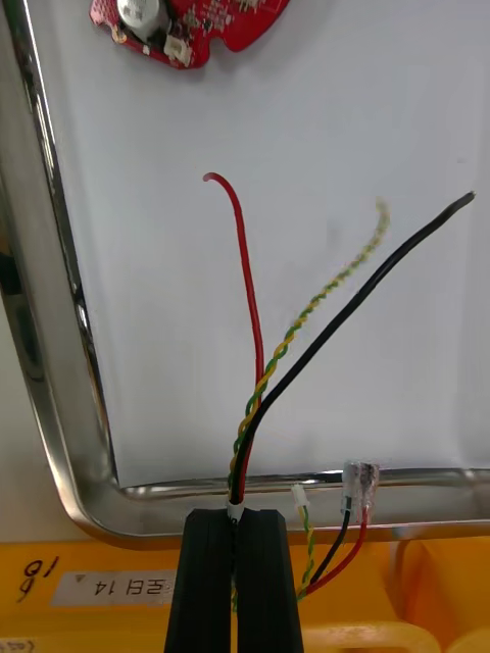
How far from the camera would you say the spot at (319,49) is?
16.0 centimeters

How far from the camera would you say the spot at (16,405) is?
22.3 centimeters

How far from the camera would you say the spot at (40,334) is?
17.6 centimeters

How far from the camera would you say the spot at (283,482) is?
22.8 centimeters

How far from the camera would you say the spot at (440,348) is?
20.4 centimeters

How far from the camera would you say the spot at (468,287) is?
19.3 centimeters

